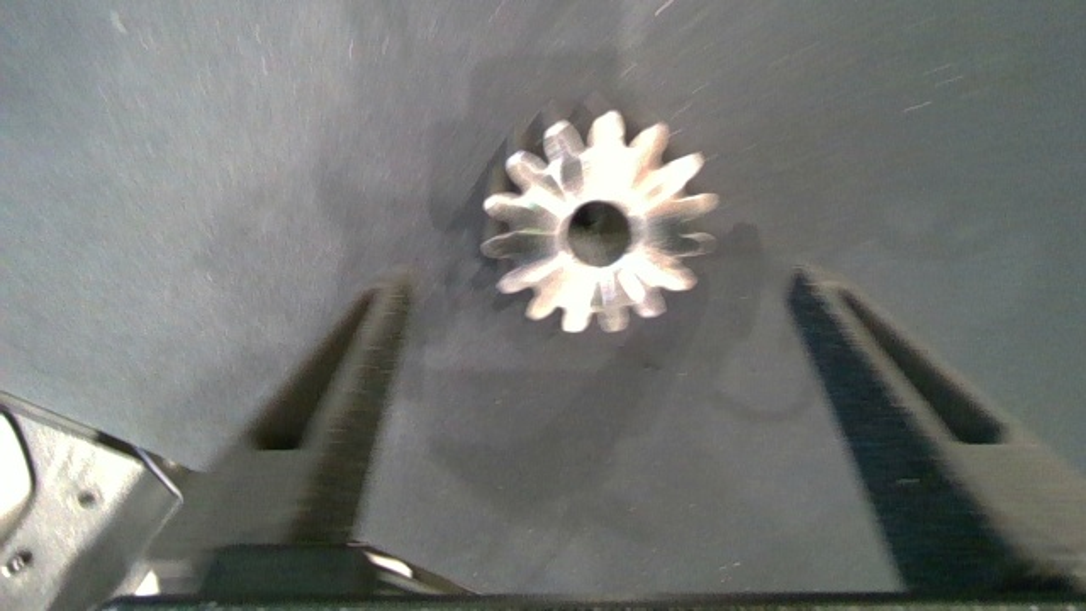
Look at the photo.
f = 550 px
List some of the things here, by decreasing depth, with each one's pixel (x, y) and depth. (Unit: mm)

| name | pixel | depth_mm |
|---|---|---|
| metal plate with holes | [92, 510] | 249 |
| silver metal gear | [598, 228] | 129 |

